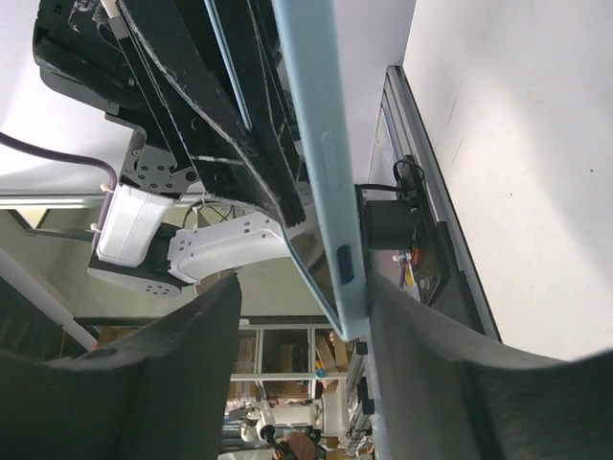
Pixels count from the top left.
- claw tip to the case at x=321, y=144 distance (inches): 2.8
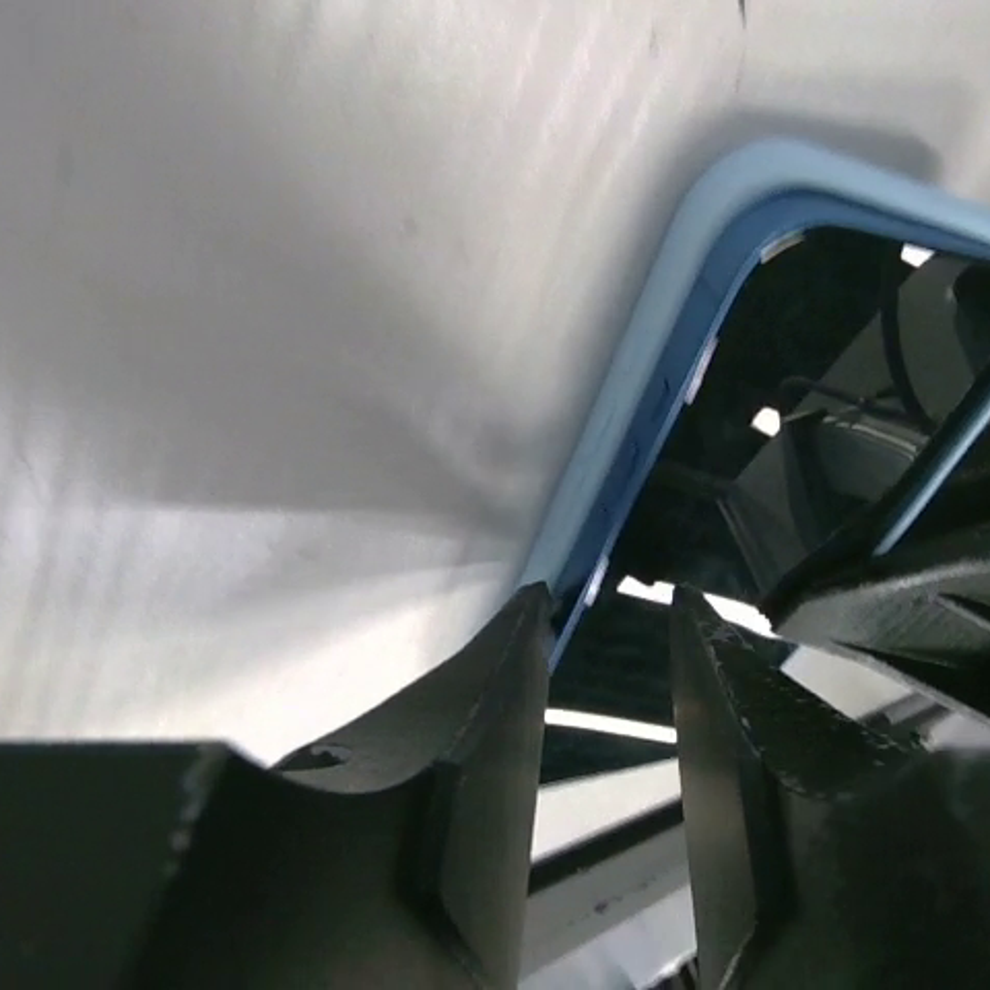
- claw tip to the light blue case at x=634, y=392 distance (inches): 1.6
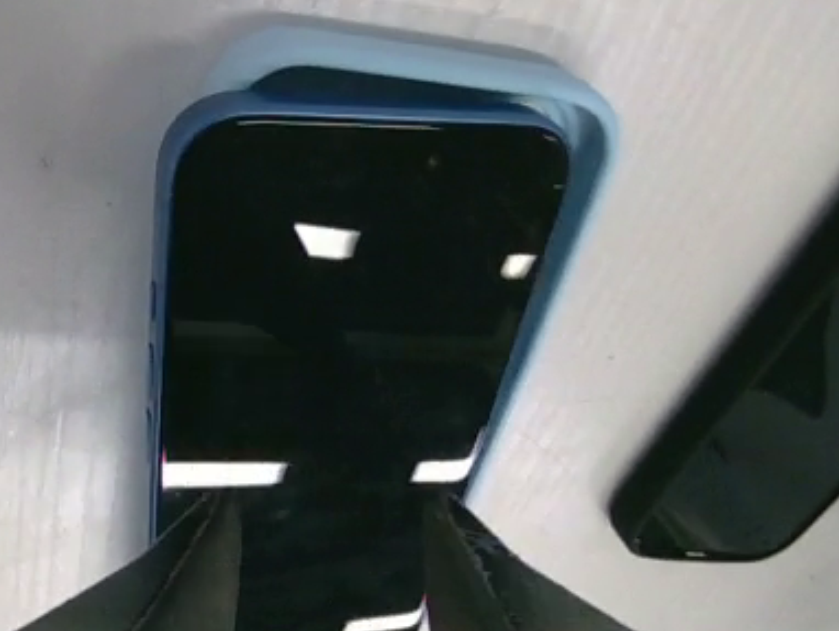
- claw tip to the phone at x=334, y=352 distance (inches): 1.1
